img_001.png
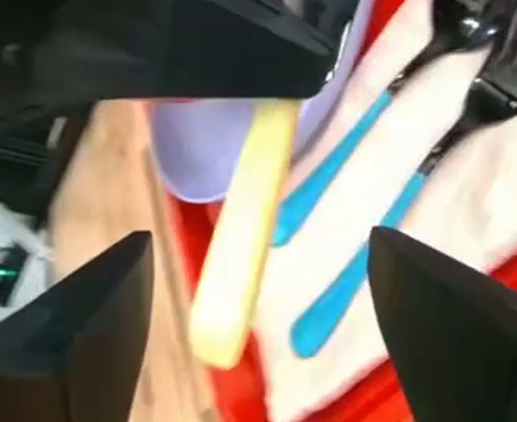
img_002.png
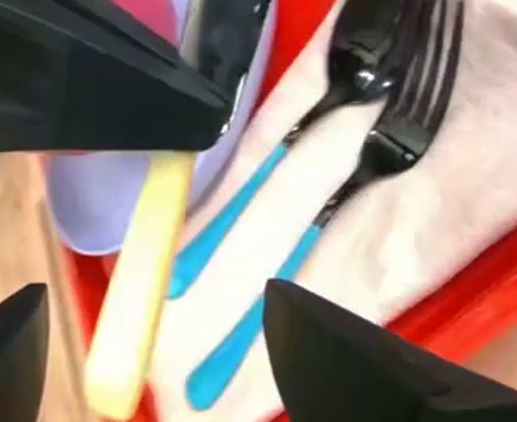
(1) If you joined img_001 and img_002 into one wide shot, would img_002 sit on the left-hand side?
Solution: No.
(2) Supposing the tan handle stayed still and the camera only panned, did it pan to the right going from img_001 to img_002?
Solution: Yes.
